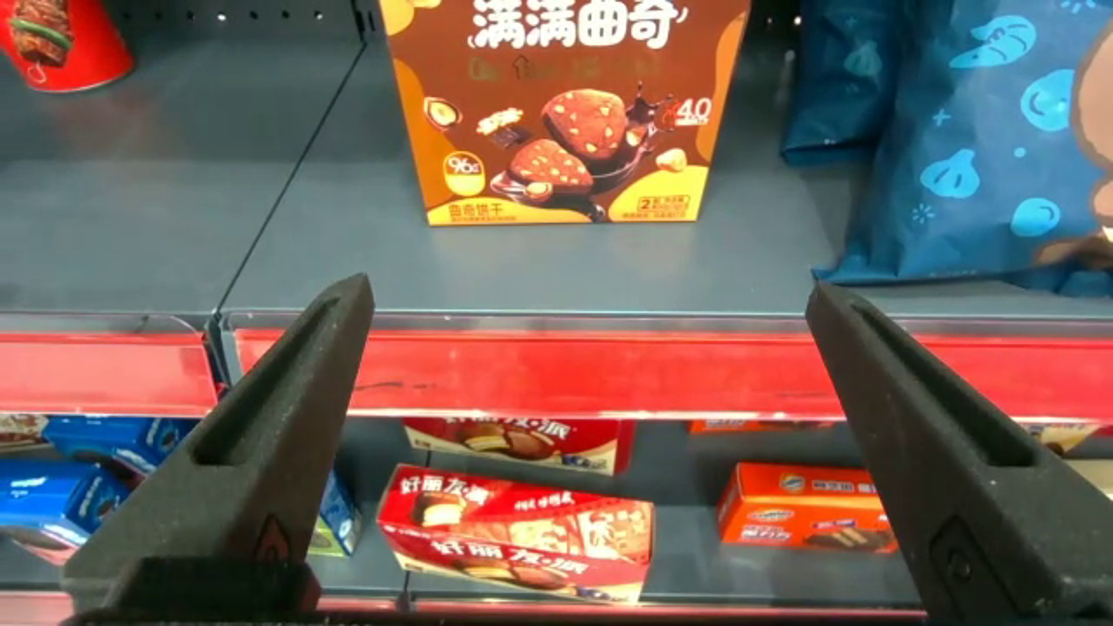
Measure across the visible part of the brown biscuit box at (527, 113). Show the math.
True span ≈ 12.8 cm
Edge pixels: (404, 113), (722, 113)
Apparent span = 722 - 404 = 318 px
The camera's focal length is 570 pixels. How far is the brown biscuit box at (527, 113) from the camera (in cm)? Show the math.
Depth = focal length × true span / apparent span = 570 × 12.8 / 318 = 22.9 cm
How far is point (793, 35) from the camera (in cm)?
42.4
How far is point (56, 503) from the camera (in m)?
0.496
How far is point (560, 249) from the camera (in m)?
0.262
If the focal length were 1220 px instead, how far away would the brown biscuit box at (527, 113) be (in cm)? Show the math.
Depth = focal length × true span / apparent span = 1220 × 12.8 / 318 = 49.1 cm
